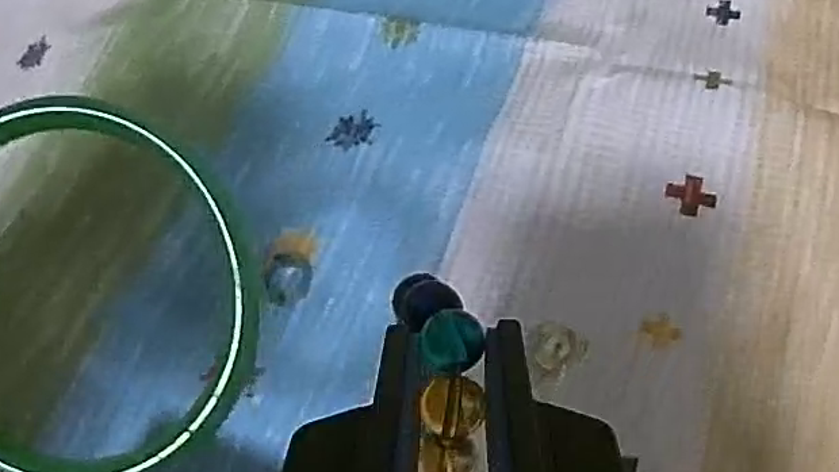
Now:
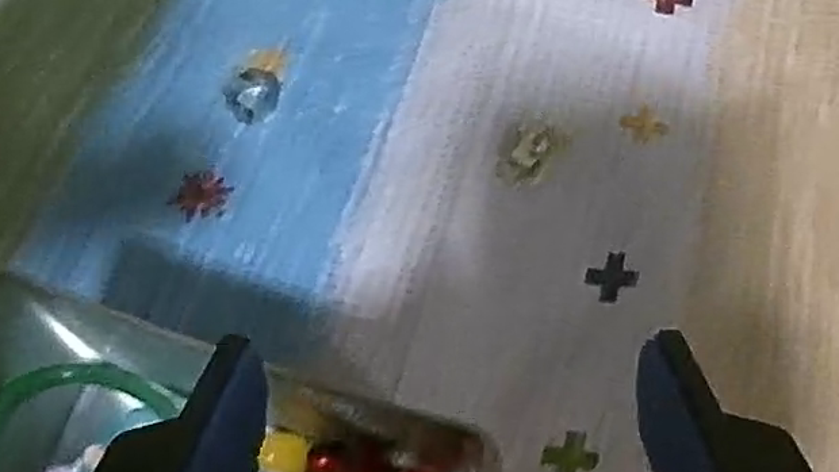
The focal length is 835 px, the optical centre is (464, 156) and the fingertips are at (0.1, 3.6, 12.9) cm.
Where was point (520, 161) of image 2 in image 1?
[541, 364]
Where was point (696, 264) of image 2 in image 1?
out of view
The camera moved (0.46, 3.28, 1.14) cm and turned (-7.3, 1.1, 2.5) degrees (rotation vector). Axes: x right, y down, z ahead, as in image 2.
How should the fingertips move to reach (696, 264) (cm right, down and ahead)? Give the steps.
Same point in image 1: out of view, so can't triangulate
Depth ≈ 24.8 cm
Right of the camera ≈ 7.1 cm
Down from the camera ≈ 3.3 cm
Offset = (right, down, depth) - fingertips = (7.1, 3.3, 24.8) - (0.1, 3.6, 12.9) = (7.0, -0.3, 11.9) cm
Between the fingers? no
